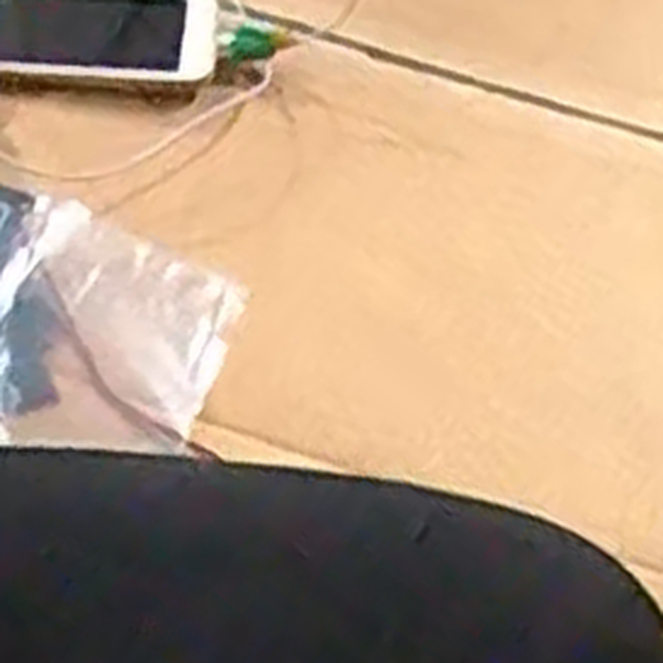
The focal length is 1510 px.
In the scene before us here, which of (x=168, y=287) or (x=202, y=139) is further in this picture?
(x=202, y=139)

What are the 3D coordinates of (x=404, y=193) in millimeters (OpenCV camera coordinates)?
(43, -81, 887)

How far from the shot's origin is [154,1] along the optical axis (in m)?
0.917

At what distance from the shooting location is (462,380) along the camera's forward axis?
0.838 metres

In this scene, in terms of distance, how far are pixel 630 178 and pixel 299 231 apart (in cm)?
20.6

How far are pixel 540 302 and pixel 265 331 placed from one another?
0.528ft

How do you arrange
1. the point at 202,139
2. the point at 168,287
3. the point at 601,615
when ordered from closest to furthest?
1. the point at 601,615
2. the point at 168,287
3. the point at 202,139

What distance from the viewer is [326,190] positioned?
0.879 metres

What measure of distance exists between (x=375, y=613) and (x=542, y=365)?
0.367m

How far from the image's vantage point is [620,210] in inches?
35.70

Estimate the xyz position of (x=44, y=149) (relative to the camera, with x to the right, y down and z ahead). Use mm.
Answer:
(-165, -105, 857)

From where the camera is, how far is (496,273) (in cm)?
87.4

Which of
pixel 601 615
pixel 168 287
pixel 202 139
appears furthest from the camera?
pixel 202 139

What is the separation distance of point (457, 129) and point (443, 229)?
73mm

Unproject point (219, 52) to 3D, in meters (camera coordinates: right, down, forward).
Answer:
(-0.068, -0.170, 0.906)

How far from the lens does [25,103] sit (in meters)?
0.860

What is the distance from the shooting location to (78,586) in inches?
20.02

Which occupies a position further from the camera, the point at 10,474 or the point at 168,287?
the point at 168,287

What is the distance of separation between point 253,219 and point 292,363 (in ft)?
0.309

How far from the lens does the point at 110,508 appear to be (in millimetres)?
510

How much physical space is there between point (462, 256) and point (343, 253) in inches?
2.73

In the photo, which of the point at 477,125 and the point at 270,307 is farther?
the point at 477,125

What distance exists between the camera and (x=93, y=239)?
805 mm
